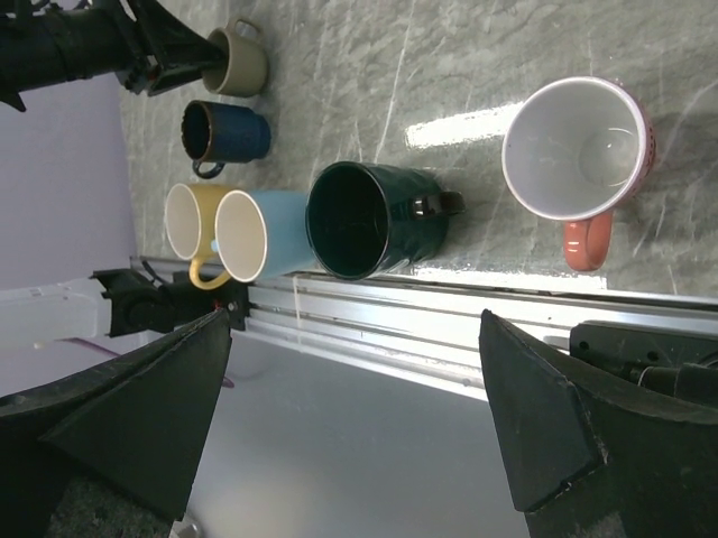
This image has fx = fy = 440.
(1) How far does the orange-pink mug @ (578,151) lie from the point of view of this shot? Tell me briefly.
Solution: 28.3 cm or so.
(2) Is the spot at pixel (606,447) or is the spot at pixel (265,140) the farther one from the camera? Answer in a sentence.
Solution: My answer is the spot at pixel (265,140).
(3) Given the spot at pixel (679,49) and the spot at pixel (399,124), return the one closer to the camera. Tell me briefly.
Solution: Closer: the spot at pixel (679,49)
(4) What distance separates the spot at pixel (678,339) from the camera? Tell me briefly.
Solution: Looks like 26.1 cm.
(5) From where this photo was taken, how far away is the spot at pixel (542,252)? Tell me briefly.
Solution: Close to 31.9 cm.
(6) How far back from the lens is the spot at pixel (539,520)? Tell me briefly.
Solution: Approximately 9.5 cm.
